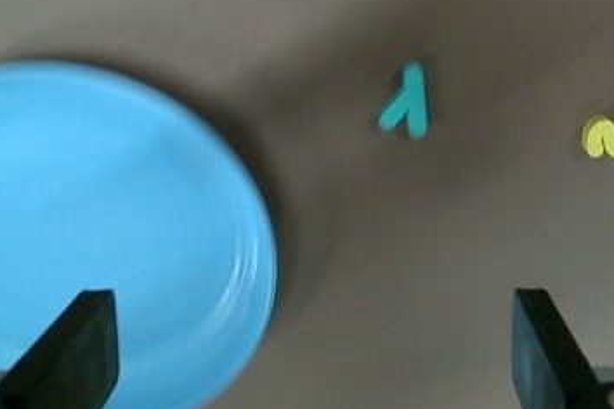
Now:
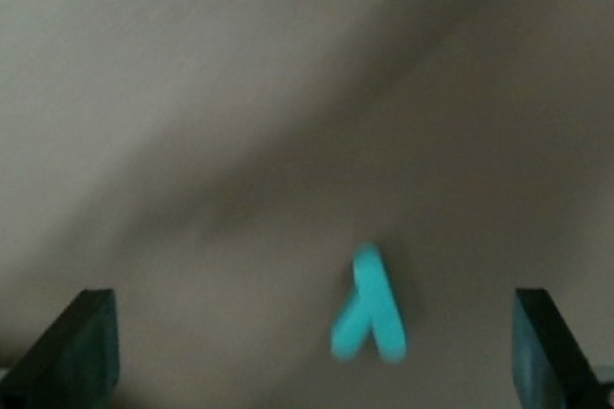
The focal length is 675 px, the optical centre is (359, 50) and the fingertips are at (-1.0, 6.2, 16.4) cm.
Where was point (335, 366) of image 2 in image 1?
[378, 133]
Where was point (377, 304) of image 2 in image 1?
[413, 97]
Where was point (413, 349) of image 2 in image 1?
[429, 134]
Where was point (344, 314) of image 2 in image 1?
[390, 101]
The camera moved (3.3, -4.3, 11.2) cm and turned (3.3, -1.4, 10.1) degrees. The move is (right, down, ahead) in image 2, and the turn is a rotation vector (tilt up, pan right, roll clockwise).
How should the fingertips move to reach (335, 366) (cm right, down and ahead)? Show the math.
Match in image 1: (378, 133)
Lens distortion: small
With the camera's turn undone = (378, 133) rotated by (-3.3, 1.4, -10.1) degrees = (413, 167)
Disparity in y = 167 − 366 = -199 px
Pixels from centre = 167 − 50 = 117 px
Depth = (focal length × move down − pixels from centre × move ahead) / disparity = (675 × (-4.3) − 117 × 11.2) / (-199) = (-2902.5 − 1310.4) / (-199) = -4212.9 / (-199) = 21.2 cm
Right of the camera = (x − centre x) × depth / focal length = (335 − 359) × 21.2 / 675 = -0.8 cm
Down from the camera = (y − centre y) × depth / focal length = (366 − 50) × 21.2 / 675 = 9.9 cm
From the fingertips = (right, down, depth) − fingertips = (-0.8, 9.9, 21.2) − (-1.0, 6.2, 16.4) = (0.2, 3.7, 4.8) cm
Between the fingers? no
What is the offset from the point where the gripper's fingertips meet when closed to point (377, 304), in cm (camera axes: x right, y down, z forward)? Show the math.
Match in image 1: (413, 97)
Lens distortion: small
With the camera's turn undone = (413, 97) rotated by (-3.3, 1.4, -10.1) degrees = (441, 124)
Disparity in y = 124 − 304 = -180 px
Pixels from centre = 124 − 50 = 74 px
Depth = (focal length × move down − pixels from centre × move ahead) / disparity = (675 × (-4.3) − 74 × 11.2) / (-180) = (-2902.5 − 828.8) / (-180) = -3731.3 / (-180) = 20.7 cm
Right of the camera = (x − centre x) × depth / focal length = (377 − 359) × 20.7 / 675 = 0.6 cm
Down from the camera = (y − centre y) × depth / focal length = (304 − 50) × 20.7 / 675 = 7.8 cm
From the fingertips = (right, down, depth) − fingertips = (0.6, 7.8, 20.7) − (-1.0, 6.2, 16.4) = (1.6, 1.6, 4.3) cm
Between the fingers? no
